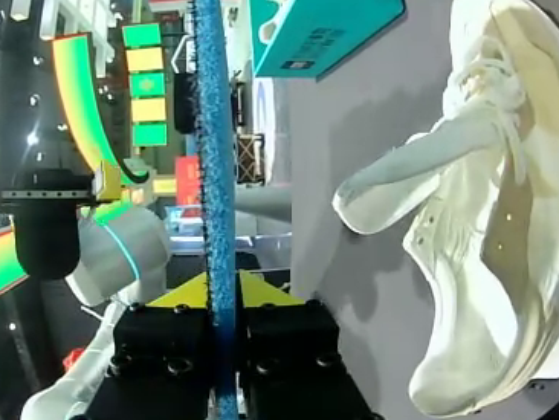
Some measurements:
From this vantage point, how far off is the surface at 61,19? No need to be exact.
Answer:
Roughly 520 centimetres from the viewpoint.
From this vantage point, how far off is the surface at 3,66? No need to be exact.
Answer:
It's about 395 centimetres away.
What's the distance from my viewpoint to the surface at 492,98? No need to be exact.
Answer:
That's 14 centimetres.
